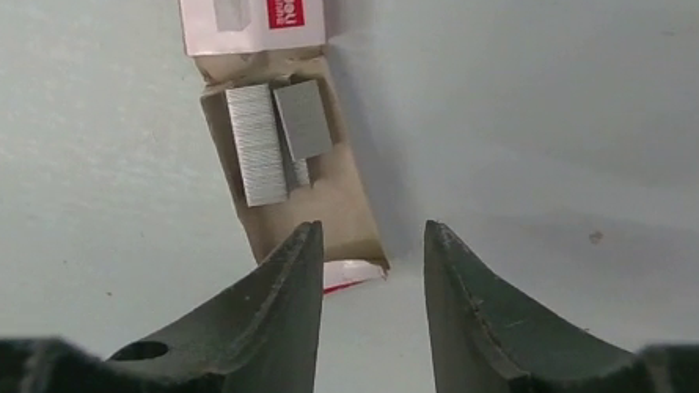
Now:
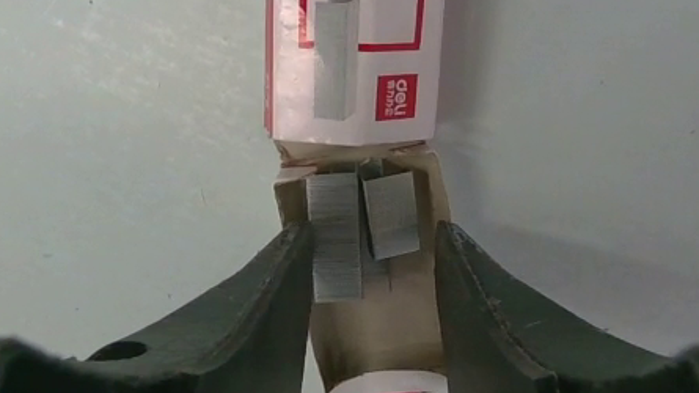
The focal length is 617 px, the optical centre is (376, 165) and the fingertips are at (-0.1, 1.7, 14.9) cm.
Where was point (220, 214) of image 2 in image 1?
[171, 150]
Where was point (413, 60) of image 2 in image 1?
out of view
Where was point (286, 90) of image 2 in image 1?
[193, 12]
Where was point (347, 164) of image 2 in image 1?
[259, 79]
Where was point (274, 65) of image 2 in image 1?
out of view
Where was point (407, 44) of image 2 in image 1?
out of view
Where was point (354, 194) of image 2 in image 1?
[268, 103]
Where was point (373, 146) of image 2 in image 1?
[272, 53]
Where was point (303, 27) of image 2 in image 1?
out of view
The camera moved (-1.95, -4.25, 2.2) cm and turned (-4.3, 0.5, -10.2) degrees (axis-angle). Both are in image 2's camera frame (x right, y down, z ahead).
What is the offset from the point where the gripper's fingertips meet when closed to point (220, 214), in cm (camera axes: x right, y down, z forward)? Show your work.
In image 1: (171, 150)
Lens distortion: small
Without the rotation = (171, 150) rotated by (4.3, -0.5, 10.2) degrees = (174, 67)
Parallax in y = 67 - 214 = -147 px
Pixels from centre = 67 - 165 = -98 px
Depth = (focal length * move down - pixels from centre * move ahead) / parallax = (617 * (-4.25) - (-98) * 2.2) / (-147) = (-2622.25 - (-215.6)) / (-147) = -2406.65 / (-147) = 16.4 cm
Right of the camera = (x - centre x) * depth / focal length = (220 - 376) * 16.4 / 617 = -4.1 cm
Down from the camera = (y - centre y) * depth / focal length = (214 - 165) * 16.4 / 617 = 1.3 cm
Offset = (right, down, depth) - fingertips = (-4.1, 1.3, 16.4) - (-0.1, 1.7, 14.9) = (-4.0, -0.4, 1.5) cm
Between the fingers? maybe
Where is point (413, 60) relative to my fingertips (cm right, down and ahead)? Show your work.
In image 1: out of view, so can't triangulate
Estimated depth: about 13.8 cm
Right of the camera = (x - centre x) * depth / focal length = (413 - 376) * 13.8 / 617 = 0.8 cm
Down from the camera = (y - centre y) * depth / focal length = (60 - 165) * 13.8 / 617 = -2.3 cm
Offset = (right, down, depth) - fingertips = (0.8, -2.3, 13.8) - (-0.1, 1.7, 14.9) = (0.9, -4.0, -1.1) cm
Between the fingers? no
